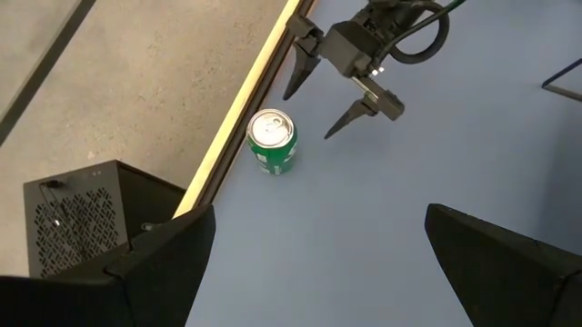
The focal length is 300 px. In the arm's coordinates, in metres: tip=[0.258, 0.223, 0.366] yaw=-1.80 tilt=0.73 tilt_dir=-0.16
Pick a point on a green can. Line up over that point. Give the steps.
Green can: at (272, 141)
Spot straight below the gripper: (316, 267)
Offset right in the picture ≈ -0.052 m
Offset up in the picture ≈ 0.145 m
Picture right, in the arm's axes = (cos(yaw), sin(yaw)) = (cos(-1.80), sin(-1.80)) = (-0.227, -0.974)
Picture up, in the arm's axes = (-sin(yaw), cos(yaw)) = (0.974, -0.227)
Move = offset right × picture right + offset up × picture up = -0.052 × (-0.227, -0.974) + 0.145 × (0.974, -0.227) = (0.153, 0.018) m
Target = tip + move = (0.258, 0.223) + (0.153, 0.018) = (0.411, 0.241) m
Distance to move = √(0.153² + 0.018²) = 0.154 m
Lined up already (within 0.02 m)? 0.154 ≥ 0.02, so no
